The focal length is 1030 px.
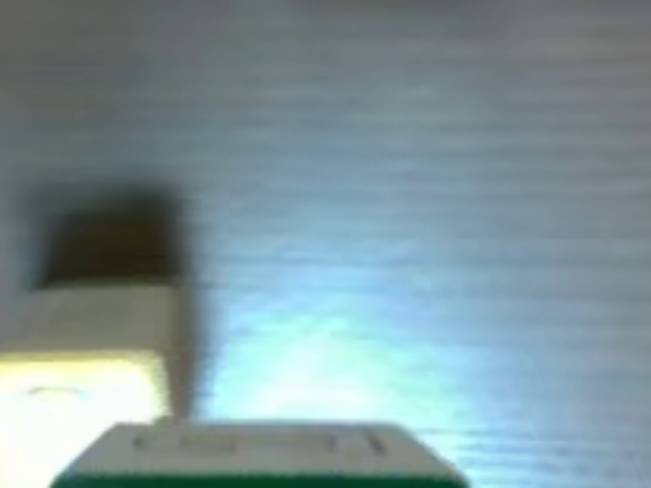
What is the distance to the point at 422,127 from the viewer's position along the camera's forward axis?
171 mm

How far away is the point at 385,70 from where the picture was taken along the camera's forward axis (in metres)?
0.168

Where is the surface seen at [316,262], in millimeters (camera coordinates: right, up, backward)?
(-2, -3, -180)

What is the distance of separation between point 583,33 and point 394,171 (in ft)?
0.122

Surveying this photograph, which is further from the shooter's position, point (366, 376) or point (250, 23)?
point (366, 376)

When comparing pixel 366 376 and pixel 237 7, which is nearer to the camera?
pixel 237 7

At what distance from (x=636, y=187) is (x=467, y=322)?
3.7cm

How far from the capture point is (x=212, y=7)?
0.542 feet

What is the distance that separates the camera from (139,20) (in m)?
0.166

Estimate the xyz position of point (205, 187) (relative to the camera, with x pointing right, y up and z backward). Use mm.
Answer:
(-21, 10, -176)

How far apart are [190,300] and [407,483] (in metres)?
0.116

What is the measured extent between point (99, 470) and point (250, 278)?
0.111 meters

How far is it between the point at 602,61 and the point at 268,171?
57 mm

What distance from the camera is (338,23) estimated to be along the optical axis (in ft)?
0.544

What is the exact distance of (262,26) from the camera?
0.166 meters

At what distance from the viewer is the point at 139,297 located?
0.177 m

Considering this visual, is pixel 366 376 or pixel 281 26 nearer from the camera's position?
pixel 281 26

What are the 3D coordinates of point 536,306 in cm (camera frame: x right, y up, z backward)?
(3.6, -1.1, -18.2)

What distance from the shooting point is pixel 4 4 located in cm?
16.6

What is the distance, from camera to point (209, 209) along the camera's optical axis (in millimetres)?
177
